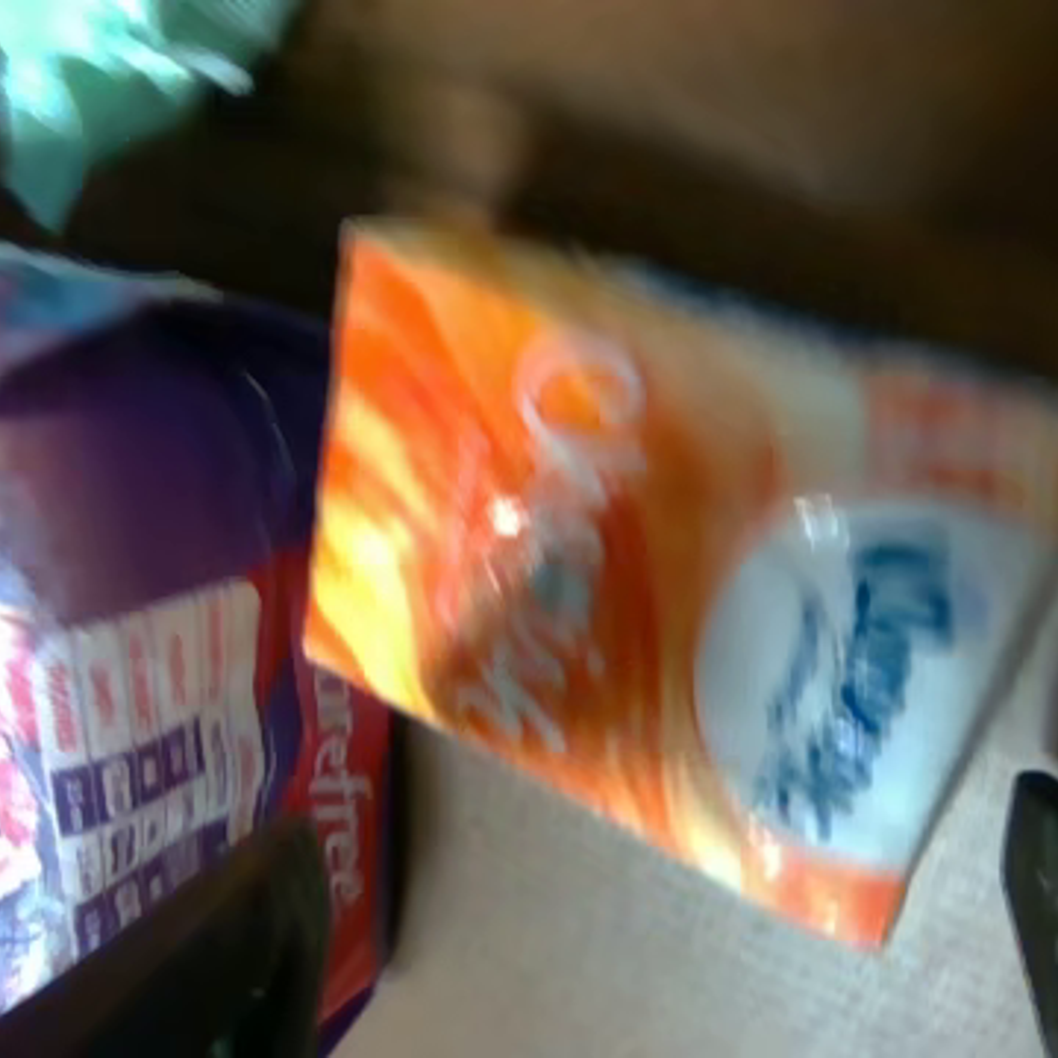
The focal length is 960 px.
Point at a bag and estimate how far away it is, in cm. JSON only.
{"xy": [695, 512], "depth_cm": 8.3}
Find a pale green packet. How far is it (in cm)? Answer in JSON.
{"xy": [107, 69], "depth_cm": 10.2}
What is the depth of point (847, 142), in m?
0.095
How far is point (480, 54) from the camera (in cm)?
11.1
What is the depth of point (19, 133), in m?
0.113
